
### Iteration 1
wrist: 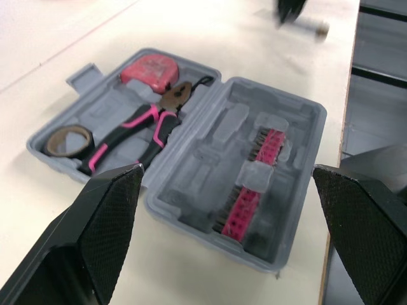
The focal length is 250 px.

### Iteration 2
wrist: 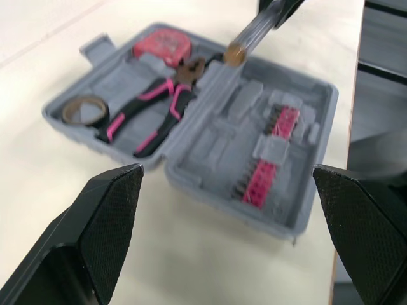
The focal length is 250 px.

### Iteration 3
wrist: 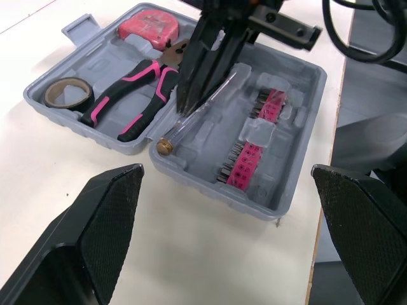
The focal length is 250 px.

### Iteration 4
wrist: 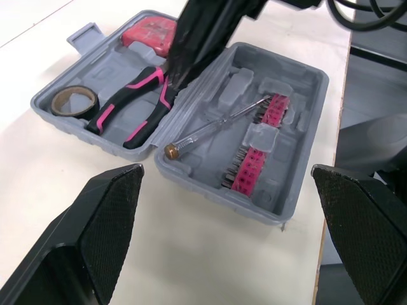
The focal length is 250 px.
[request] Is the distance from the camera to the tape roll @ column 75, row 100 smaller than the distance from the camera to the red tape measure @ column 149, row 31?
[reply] Yes
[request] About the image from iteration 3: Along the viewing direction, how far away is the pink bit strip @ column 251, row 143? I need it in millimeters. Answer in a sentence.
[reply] The camera is 220mm from the pink bit strip @ column 251, row 143.
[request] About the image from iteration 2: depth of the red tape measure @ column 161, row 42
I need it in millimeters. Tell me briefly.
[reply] Approximately 306mm.
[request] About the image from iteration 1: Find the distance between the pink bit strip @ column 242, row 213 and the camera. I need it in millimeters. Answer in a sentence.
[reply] The pink bit strip @ column 242, row 213 sits about 204mm away.
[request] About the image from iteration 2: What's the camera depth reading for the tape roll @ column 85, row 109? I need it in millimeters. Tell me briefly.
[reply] Roughly 243mm from the viewpoint.
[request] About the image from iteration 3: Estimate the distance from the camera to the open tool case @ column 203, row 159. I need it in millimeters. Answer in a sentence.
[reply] The depth is 218mm.
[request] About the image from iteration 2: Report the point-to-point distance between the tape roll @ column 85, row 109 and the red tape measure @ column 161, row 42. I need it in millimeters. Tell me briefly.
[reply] Approximately 128mm.
